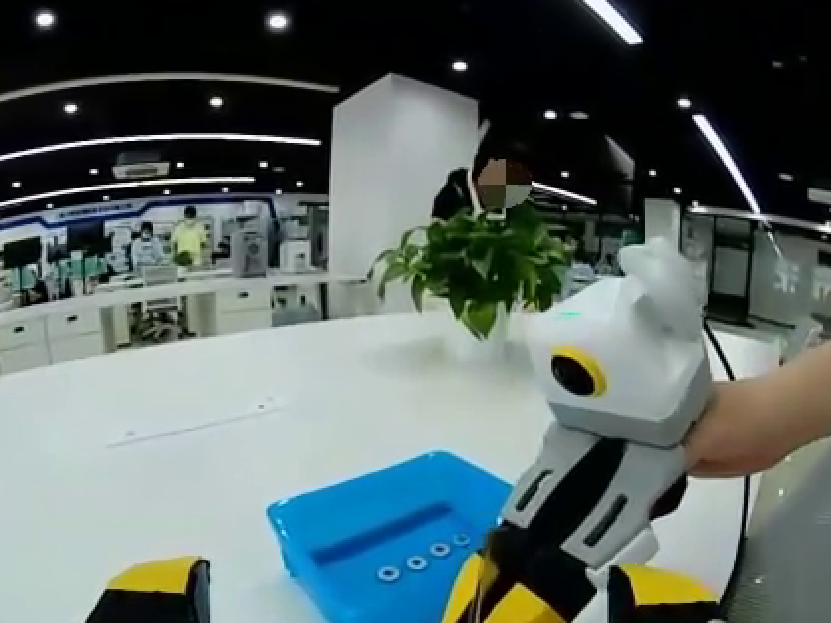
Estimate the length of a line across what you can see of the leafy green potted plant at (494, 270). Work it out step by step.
Physical span: about 32.0 cm
Endpoints: (413, 297), (564, 247)
Span in the image = sqrt((564 - 413)^2 + (297 - 247)^2) = 159 px
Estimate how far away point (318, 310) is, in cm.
372.7
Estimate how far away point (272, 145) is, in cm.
435.4
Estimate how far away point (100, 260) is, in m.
3.70
